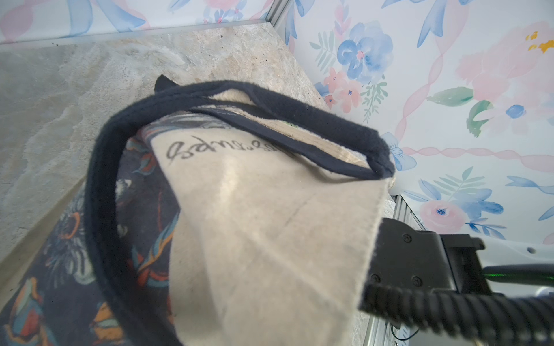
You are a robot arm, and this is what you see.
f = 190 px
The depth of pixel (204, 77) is thirty-nine centimetres.
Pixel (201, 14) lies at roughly forty-three centimetres from the camera.
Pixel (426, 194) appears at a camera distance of sixty-five centimetres.
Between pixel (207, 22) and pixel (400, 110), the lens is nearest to pixel (207, 22).
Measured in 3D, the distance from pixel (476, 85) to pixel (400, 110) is sixteen centimetres.
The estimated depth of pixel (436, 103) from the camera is fifty-one centimetres.
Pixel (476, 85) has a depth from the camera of forty-six centimetres.
